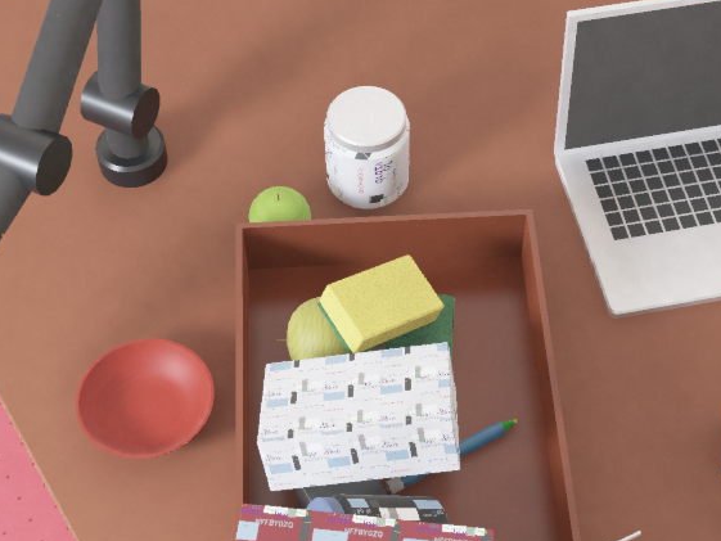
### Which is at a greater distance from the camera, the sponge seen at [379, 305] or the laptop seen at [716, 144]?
the laptop

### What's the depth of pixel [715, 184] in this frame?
5.1 ft

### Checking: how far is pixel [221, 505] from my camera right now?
4.4 ft

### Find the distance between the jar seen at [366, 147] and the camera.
4.8 ft

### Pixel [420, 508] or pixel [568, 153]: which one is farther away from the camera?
pixel [568, 153]

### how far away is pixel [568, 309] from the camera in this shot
4.8 ft

